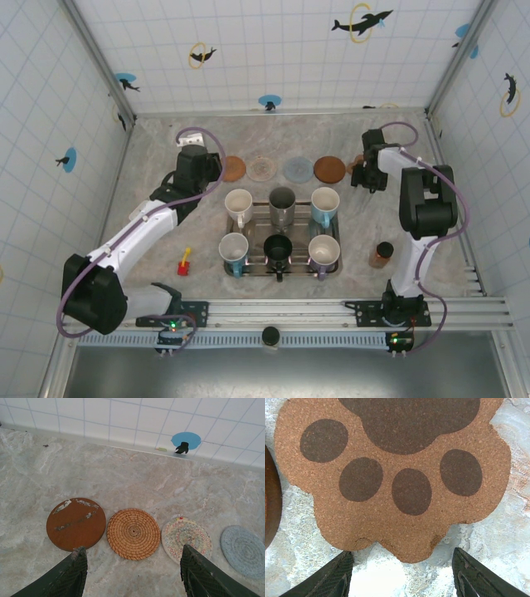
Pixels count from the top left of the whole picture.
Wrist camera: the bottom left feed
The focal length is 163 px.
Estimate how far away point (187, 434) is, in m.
0.475
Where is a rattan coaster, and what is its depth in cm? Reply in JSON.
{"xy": [133, 533], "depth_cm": 32.0}
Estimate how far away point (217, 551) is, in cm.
33.2
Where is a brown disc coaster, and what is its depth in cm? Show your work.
Position in the image: (75, 523)
Edge pixels: (46, 529), (105, 519)
Apparent span = √((105 − 46)² + (529 − 519)²) = 60 px
Real span ≈ 10.8 cm
Distance from the camera = focal length × real span / apparent span = 163 × 10.8 / 60 = 29.3 cm
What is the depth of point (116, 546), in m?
0.300
